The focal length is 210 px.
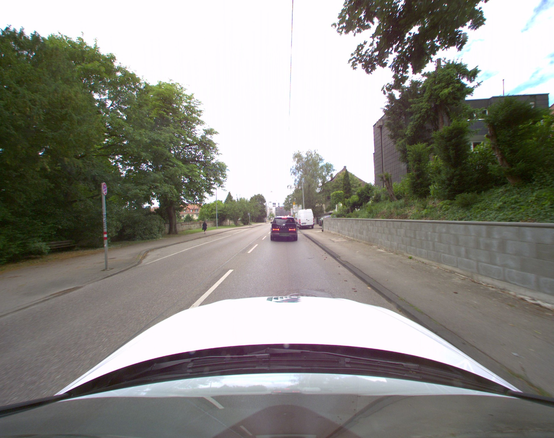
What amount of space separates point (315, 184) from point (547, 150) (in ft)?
113

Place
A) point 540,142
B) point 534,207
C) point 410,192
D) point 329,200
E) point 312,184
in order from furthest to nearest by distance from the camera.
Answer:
point 329,200
point 312,184
point 410,192
point 540,142
point 534,207

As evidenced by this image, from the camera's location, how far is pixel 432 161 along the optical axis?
10.4 meters

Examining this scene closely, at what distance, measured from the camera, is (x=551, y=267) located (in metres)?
3.13

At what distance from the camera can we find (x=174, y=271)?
253 inches

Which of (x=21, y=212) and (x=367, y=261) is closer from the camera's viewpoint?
(x=367, y=261)

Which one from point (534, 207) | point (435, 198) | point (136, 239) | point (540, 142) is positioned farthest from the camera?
point (136, 239)

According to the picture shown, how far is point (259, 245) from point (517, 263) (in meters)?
9.73

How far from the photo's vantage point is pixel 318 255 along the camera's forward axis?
8474mm

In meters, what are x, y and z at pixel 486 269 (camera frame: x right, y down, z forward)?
(4.12, 1.02, 4.15)

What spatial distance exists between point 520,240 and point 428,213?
4.95 metres

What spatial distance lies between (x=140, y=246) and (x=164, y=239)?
448 cm

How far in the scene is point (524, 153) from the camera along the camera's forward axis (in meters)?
5.99

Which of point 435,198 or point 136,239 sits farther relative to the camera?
point 136,239

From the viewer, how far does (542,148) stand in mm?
6315

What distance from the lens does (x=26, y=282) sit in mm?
5878

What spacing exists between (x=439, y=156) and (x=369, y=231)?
403 centimetres

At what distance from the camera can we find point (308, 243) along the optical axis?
1250cm

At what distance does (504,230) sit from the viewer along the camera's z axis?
377 centimetres

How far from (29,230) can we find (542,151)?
787 inches

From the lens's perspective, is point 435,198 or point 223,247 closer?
point 435,198

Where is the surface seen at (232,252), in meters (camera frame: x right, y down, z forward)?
(-2.23, 1.56, 9.60)

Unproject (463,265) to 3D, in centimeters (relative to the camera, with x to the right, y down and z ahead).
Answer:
(412, 107, 468)
